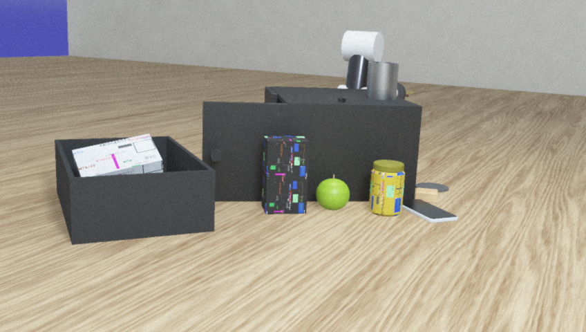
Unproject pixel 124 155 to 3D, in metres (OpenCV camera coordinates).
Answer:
(-0.355, -0.021, 1.332)

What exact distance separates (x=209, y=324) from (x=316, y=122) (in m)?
0.67

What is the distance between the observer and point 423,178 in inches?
68.33

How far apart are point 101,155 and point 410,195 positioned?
2.301ft

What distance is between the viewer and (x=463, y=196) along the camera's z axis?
1561mm

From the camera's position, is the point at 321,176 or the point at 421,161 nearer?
the point at 321,176

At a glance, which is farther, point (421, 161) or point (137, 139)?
point (421, 161)

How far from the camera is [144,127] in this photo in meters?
2.36

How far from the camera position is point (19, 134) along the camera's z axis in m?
2.12

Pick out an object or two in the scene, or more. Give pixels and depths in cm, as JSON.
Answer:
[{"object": "jar", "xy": [387, 188], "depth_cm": 134.3}, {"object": "coaster", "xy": [432, 185], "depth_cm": 163.7}, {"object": "box", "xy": [119, 158], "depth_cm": 132.6}]

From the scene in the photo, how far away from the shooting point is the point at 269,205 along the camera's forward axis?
1339mm

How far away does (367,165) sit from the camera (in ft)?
4.78

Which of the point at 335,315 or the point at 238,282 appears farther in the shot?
the point at 238,282

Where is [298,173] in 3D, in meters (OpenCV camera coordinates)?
(0.011, 0.017, 1.335)

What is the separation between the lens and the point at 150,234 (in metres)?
1.17

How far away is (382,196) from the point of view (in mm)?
1349

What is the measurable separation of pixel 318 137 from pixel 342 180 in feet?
0.38

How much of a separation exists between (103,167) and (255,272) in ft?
1.51
